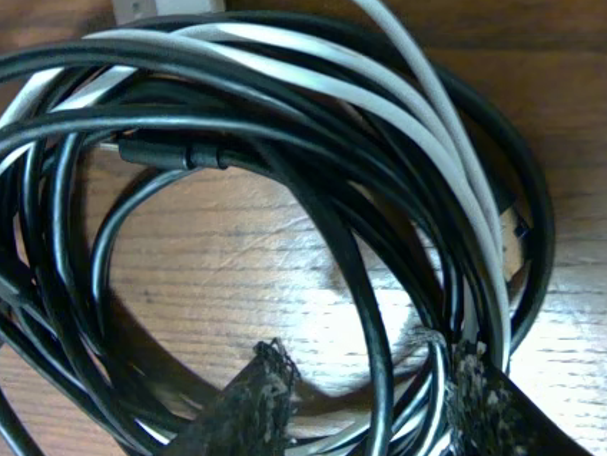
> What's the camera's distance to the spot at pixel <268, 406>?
~2.9 in
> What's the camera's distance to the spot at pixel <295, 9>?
~3.9 in
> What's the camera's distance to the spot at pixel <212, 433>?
~2.5 in
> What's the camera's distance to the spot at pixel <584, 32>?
~3.2 in
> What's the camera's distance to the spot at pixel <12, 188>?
~5.1 in
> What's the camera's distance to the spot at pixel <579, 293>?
~3.8 in
